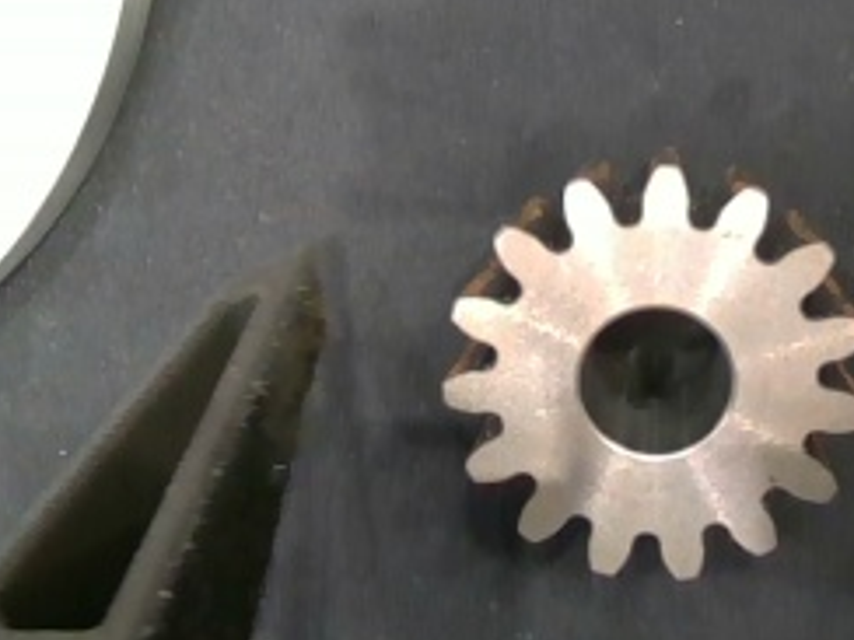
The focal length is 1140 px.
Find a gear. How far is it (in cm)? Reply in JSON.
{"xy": [652, 389], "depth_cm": 13.8}
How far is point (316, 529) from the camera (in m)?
0.15
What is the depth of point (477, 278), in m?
0.12
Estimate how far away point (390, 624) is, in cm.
14.8
